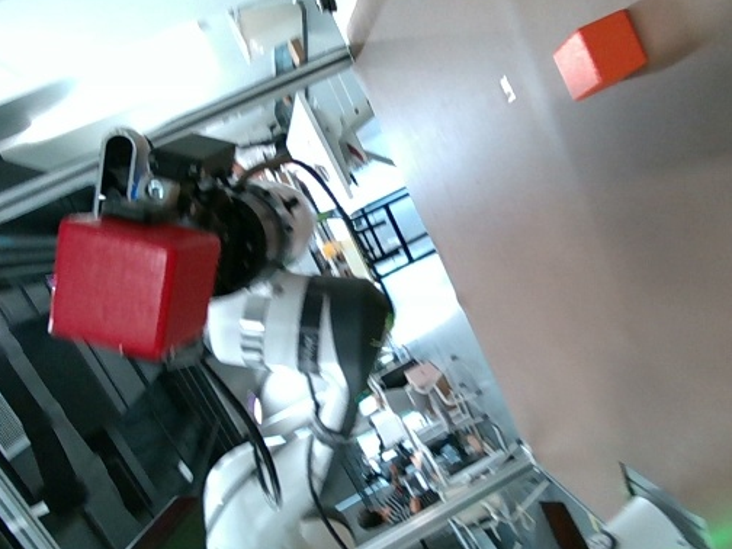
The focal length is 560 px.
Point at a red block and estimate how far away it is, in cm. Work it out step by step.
Location: (134, 283)
Endpoints: (125, 353), (141, 223)
Span in the image = √((141 − 125)² + (353 − 223)²) = 131 px
Physical span ≈ 5.4 cm
Depth = focal length × physical span ÷ span in the image = 560 × 5.4 ÷ 131 = 23.1 cm
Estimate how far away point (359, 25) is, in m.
1.152
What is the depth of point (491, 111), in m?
0.785
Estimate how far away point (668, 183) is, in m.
0.522
